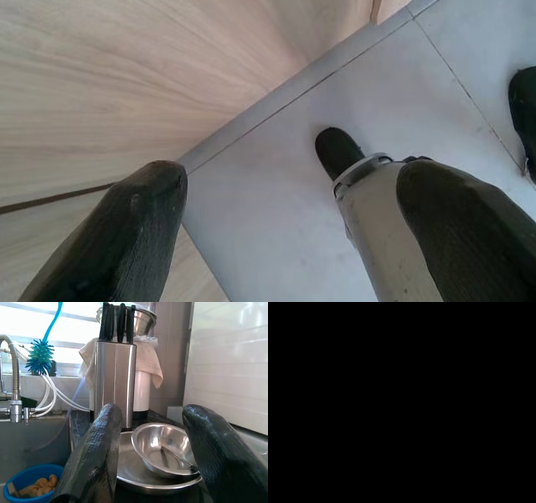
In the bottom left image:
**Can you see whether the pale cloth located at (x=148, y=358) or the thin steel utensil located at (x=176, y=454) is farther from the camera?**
The pale cloth.

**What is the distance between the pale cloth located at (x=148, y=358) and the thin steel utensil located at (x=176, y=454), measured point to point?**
36.6cm.

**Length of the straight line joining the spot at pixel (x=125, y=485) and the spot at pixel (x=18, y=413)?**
31.9cm.

